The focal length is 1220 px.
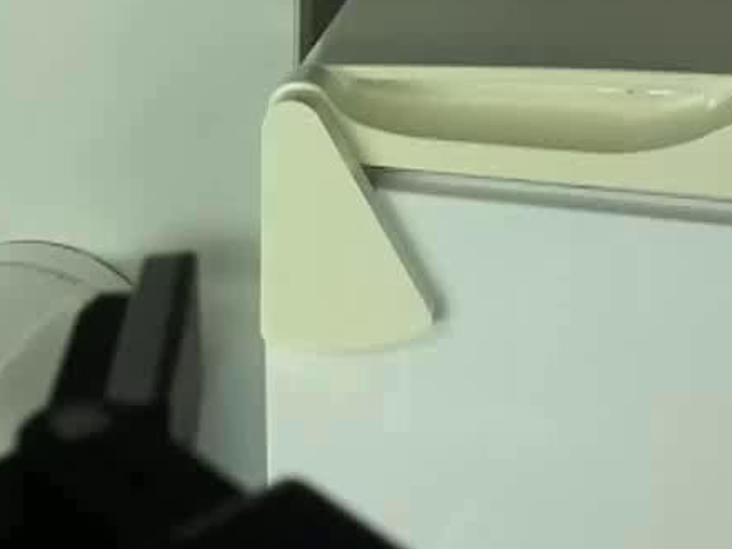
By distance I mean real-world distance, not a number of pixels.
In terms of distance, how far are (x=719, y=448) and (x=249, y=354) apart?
289mm

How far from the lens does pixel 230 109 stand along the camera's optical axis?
0.631 meters

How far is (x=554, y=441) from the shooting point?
50.5cm

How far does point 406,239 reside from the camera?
47.5cm

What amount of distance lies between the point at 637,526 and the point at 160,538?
446 mm

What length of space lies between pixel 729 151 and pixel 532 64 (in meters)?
0.081

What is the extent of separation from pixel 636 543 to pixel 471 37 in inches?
8.64

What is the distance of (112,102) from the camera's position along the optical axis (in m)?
0.642

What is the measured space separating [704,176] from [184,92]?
0.955 ft

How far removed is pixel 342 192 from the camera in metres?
0.461

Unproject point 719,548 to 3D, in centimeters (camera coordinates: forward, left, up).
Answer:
(51.6, -14.3, -11.0)

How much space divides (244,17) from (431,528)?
0.862 feet

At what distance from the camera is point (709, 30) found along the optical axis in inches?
20.02

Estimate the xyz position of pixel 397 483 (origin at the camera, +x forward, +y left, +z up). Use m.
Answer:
(0.528, -0.013, -0.087)

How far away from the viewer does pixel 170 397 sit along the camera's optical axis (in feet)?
0.415

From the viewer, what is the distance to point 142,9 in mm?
614

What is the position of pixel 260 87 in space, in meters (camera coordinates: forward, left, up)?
(0.622, 0.054, 0.096)

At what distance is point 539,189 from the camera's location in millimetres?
468
